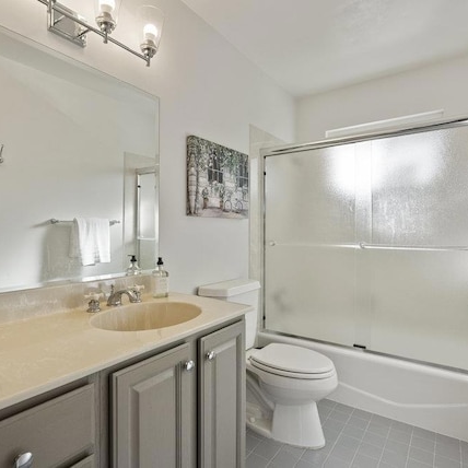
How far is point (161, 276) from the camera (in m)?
1.572
